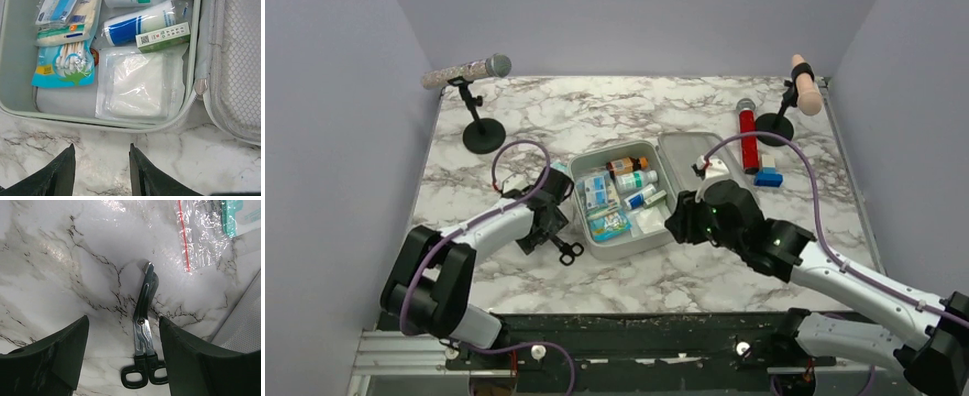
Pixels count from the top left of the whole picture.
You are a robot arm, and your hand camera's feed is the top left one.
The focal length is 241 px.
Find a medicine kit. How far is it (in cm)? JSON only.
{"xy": [67, 119], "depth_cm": 24.3}
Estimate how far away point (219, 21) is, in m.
0.191
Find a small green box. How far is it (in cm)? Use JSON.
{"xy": [163, 37], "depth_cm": 25.3}
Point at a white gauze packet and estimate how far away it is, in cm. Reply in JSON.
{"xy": [138, 87], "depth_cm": 27.3}
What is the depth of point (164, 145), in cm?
29.1
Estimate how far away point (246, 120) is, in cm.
18.9
